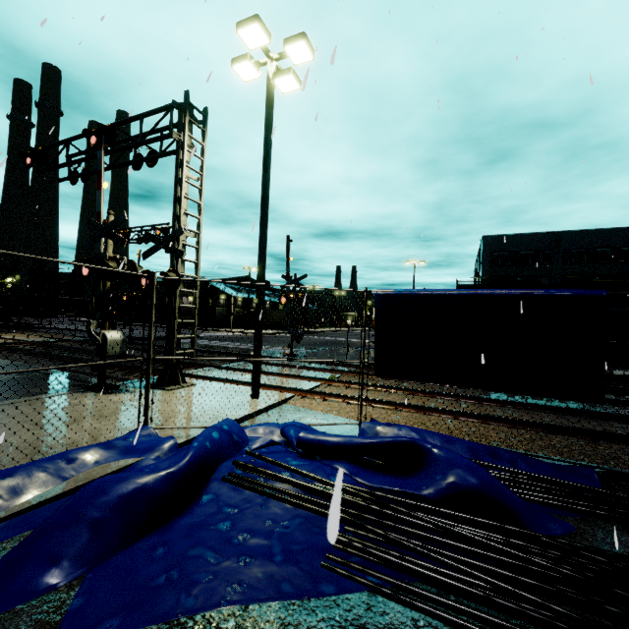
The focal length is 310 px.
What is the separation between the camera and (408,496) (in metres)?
4.29

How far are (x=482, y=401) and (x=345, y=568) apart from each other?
25.8 feet

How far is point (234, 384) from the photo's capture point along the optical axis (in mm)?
10555

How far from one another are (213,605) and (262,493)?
5.12ft

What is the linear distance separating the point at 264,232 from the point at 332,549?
7578 millimetres

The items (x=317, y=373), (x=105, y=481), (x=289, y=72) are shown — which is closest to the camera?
(x=105, y=481)

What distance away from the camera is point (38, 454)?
4.94 m

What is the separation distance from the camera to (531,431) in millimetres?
7012

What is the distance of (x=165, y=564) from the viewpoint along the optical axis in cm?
299

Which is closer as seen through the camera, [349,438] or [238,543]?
[238,543]

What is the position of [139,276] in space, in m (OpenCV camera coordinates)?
(-5.35, -1.15, 9.59)

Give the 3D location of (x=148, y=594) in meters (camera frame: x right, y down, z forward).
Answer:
(-1.41, 2.37, 2.67)

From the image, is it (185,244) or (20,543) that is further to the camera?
(185,244)

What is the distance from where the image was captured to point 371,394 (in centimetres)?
1029

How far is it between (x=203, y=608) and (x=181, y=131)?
11.4 metres

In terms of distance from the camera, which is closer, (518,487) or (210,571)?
(210,571)

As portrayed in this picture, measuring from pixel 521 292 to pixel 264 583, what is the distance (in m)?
5.96

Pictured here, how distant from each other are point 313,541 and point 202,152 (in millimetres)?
10845

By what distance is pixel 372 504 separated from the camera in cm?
390

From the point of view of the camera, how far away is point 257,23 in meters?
7.89

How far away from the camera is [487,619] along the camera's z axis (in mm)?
2596

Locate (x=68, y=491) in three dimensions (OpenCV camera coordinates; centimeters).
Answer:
(-315, 227, 402)

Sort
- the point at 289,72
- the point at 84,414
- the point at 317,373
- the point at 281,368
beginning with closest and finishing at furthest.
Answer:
1. the point at 84,414
2. the point at 289,72
3. the point at 317,373
4. the point at 281,368
